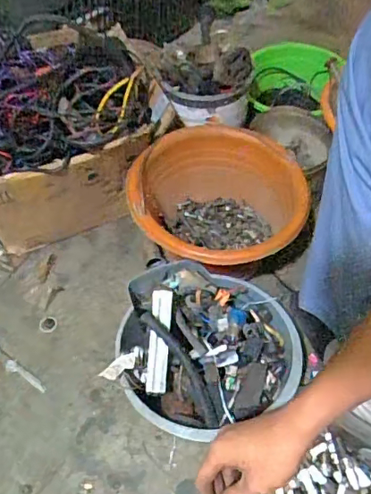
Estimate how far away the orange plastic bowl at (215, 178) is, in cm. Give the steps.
Opposite edges: (125, 198), (311, 198)
Real size ≈ 28.3 cm
Size in pixels = 311 − 125 = 186 px
Focal length ≈ 500 px
Depth = focal length × real size ÷ size in pixels = 500 × 28.3 ÷ 186 = 76.1 cm
